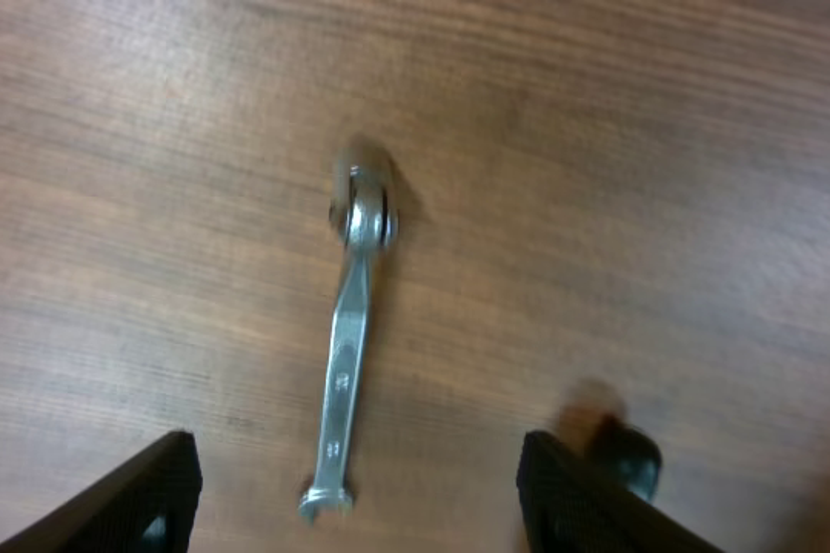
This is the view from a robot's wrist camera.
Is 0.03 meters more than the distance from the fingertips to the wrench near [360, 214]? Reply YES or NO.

NO

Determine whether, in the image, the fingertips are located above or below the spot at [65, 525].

above

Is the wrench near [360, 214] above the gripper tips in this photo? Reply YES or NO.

YES

